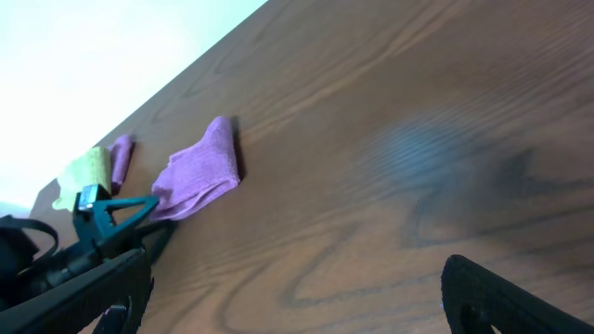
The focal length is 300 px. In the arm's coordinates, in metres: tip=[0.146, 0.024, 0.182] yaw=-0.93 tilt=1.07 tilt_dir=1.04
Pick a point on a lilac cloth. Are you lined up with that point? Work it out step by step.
Lilac cloth: at (199, 176)
Where the gripper would land, going straight down: (438, 310)
Gap right in the image: about -0.281 m
Gap up in the image: about 0.182 m
Image right, in the arm's axes = (cos(yaw), sin(yaw)) = (cos(-0.93), sin(-0.93)) = (0.598, -0.802)
Image up, in the arm's axes = (-sin(yaw), cos(yaw)) = (0.802, 0.598)
Move = gap right * image right + gap up * image up = -0.281 * (0.598, -0.802) + 0.182 * (0.802, 0.598) = (-0.022, 0.334) m
Goal = tip + move = (0.146, 0.024) + (-0.022, 0.334) = (0.124, 0.358) m
Length of the move = sqrt((-0.022)^2 + 0.334^2) = 0.335 m
Lined up (within 0.02 m)? 0.335 >= 0.02, so no
